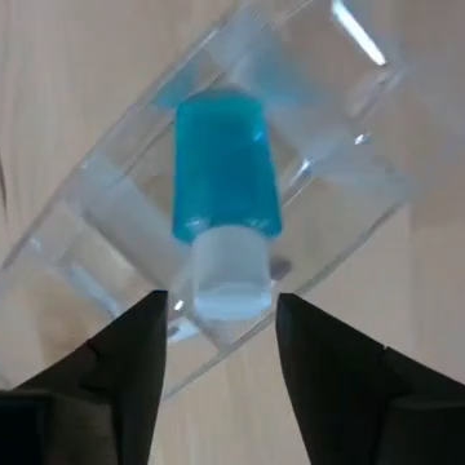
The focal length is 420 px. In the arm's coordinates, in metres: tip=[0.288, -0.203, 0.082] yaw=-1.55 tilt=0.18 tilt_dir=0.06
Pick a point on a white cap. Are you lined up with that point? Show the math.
White cap: at (231, 274)
Where the gripper would land: (220, 309)
Offset right in the picture ~ 0.002 m
Offset up in the picture ~ 0.011 m
Picture right, in the arm's axes = (cos(yaw), sin(yaw)) = (cos(-1.55), sin(-1.55)) = (0.021, -1.000)
Picture up, in the arm's axes = (-sin(yaw), cos(yaw)) = (1.000, 0.021)
Move = offset right * picture right + offset up * picture up = 0.002 * (0.021, -1.000) + 0.011 * (1.000, 0.021) = (0.011, -0.002) m
Target = tip + move = (0.288, -0.203) + (0.011, -0.002) = (0.299, -0.205) m
Distance to move = sqrt(0.011**2 + (-0.002)**2) = 0.011 m
Lined up (within 0.02 m)? 0.011 < 0.02, so yes
